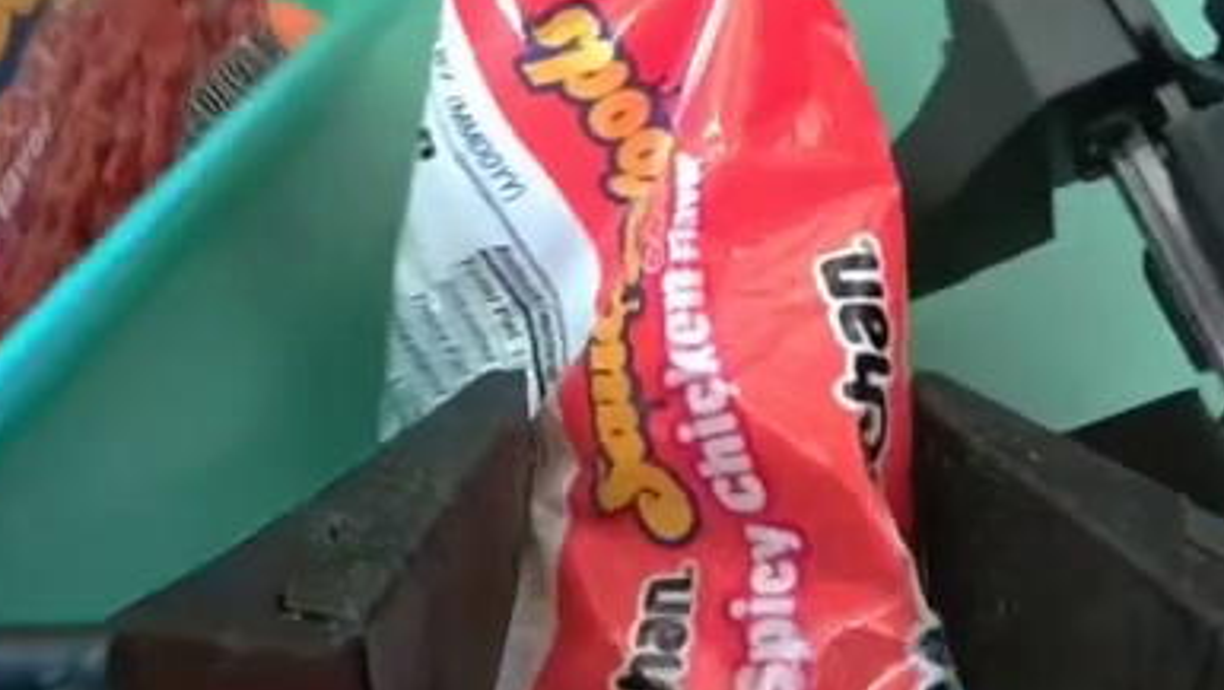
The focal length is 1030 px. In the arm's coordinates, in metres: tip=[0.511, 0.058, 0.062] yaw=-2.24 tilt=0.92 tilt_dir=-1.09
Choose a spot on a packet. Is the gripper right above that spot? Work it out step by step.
Packet: at (678, 259)
Spot straight below the gripper: (717, 417)
Gap right in the picture ≈ -0.012 m
Gap up in the picture ≈ 0.009 m
Picture right, in the arm's axes = (cos(yaw), sin(yaw)) = (cos(-2.24), sin(-2.24)) = (-0.620, -0.784)
Picture up, in the arm's axes = (-sin(yaw), cos(yaw)) = (0.784, -0.620)
Move = gap right × picture right + gap up × picture up = -0.012 × (-0.620, -0.784) + 0.009 × (0.784, -0.620) = (0.014, 0.004) m
Target = tip + move = (0.511, 0.058) + (0.014, 0.004) = (0.525, 0.062) m
Distance to move = √(0.014² + 0.004²) = 0.015 m
Lined up (within 0.02 m)? 0.015 < 0.02, so yes
